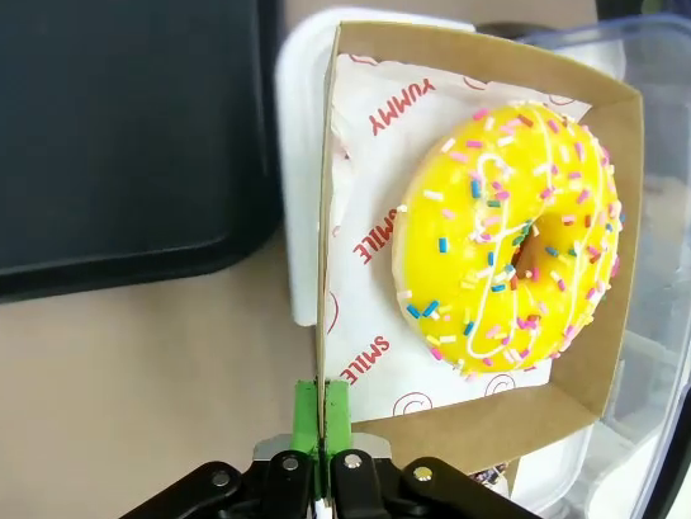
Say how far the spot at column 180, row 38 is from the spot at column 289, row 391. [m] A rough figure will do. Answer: about 0.23 meters
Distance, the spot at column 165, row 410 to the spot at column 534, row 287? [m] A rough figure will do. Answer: about 0.24 meters
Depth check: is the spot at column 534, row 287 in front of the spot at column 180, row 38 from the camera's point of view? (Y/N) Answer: Y
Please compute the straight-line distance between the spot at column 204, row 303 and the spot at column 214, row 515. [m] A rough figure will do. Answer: about 0.19 meters
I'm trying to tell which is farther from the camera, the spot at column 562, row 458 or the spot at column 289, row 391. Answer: the spot at column 562, row 458
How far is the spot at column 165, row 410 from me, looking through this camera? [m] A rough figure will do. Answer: about 0.27 meters
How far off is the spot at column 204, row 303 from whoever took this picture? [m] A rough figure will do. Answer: about 0.26 meters
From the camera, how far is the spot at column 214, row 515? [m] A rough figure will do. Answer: about 0.08 meters
